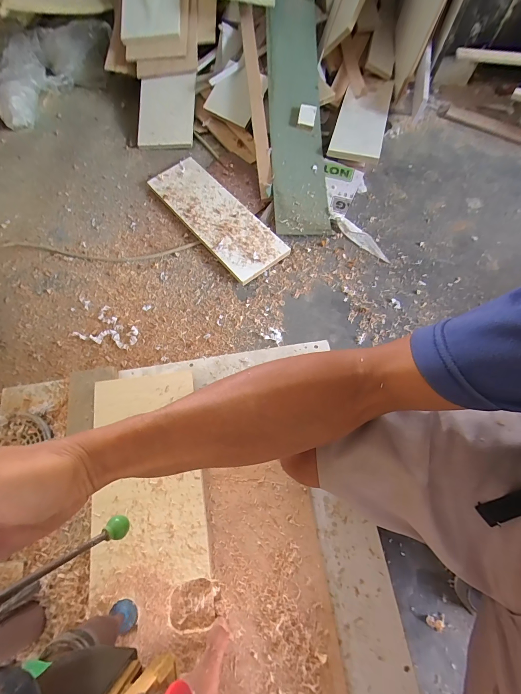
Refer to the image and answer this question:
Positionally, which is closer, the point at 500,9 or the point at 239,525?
the point at 239,525

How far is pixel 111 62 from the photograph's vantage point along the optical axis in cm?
111.5

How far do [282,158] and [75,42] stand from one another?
35.37 inches

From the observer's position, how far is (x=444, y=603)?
536mm

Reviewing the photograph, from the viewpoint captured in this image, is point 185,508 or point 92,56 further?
point 92,56

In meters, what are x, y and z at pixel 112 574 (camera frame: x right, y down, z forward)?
(-0.188, 0.291, 0.341)

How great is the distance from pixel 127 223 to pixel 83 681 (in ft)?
3.289

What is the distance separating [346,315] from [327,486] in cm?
55.1

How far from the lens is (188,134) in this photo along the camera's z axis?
3.563 ft

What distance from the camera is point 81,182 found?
0.985 m

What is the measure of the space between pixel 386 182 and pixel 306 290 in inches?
17.85

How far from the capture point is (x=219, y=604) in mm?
349

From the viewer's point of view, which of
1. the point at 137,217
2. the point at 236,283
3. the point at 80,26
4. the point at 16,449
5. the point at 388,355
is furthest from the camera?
the point at 80,26

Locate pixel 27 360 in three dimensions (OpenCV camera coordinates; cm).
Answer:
(-59.3, 4.0, 72.7)

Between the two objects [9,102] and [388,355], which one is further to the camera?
[9,102]

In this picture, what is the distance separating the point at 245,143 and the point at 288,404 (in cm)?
105.2

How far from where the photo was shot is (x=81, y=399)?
0.447 m

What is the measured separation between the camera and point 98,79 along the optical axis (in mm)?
1160

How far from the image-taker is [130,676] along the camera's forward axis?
0.159 metres

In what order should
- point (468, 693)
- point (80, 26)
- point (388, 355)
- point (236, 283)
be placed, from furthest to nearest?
point (80, 26), point (236, 283), point (468, 693), point (388, 355)

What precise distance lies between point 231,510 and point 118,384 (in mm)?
254

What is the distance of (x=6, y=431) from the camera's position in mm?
432

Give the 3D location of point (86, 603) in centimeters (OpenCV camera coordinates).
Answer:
(-22.0, 32.5, 33.3)
